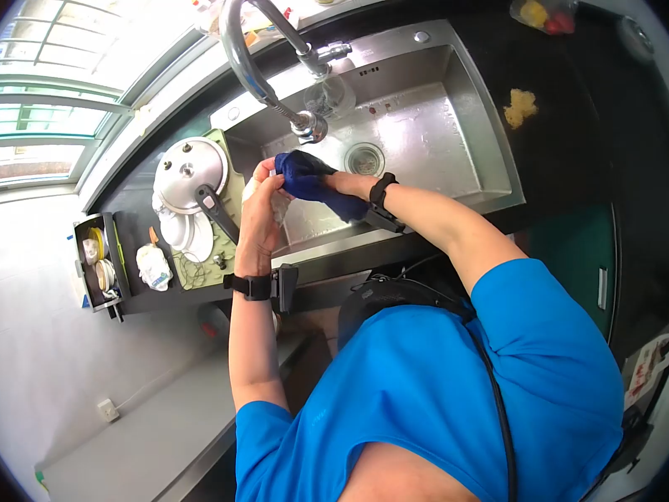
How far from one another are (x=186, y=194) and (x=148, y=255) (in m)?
0.288

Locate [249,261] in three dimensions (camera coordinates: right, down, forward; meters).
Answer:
(-0.117, 0.015, 0.340)

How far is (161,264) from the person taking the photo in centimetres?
70.5

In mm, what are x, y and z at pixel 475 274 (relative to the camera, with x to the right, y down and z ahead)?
(141, 24, 231)

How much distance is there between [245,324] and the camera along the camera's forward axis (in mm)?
338

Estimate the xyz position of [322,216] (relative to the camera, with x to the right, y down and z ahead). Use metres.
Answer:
(-0.034, -0.101, 0.753)

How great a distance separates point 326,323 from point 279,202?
4.529 ft

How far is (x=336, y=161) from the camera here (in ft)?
2.326

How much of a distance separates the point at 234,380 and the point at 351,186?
1.253 ft

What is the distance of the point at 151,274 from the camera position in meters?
0.693

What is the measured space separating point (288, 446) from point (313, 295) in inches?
59.47

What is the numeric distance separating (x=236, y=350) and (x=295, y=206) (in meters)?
0.519

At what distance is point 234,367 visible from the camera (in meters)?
0.334

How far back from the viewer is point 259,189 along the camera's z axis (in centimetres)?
33.8

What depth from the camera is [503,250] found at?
0.213 meters

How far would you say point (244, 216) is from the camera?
0.334 meters

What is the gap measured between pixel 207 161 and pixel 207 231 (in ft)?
0.611

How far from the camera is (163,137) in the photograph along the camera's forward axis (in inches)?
25.12
